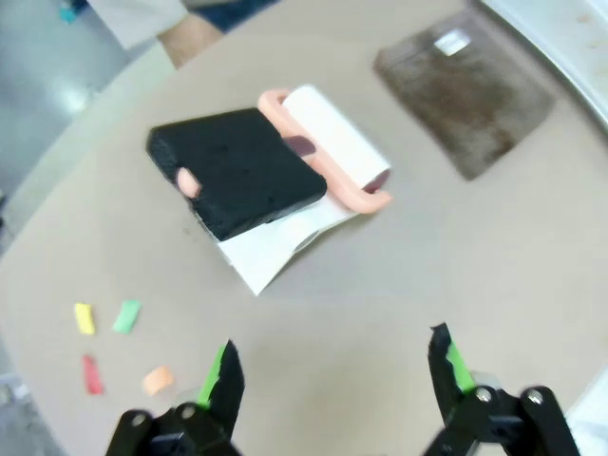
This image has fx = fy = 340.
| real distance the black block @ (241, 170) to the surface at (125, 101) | 144.4 cm. |
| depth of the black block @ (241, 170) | 19.6 cm. |
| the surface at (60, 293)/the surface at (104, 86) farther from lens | The surface at (104, 86). |
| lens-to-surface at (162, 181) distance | 33.3 cm. |
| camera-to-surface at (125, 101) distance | 130.3 cm. |
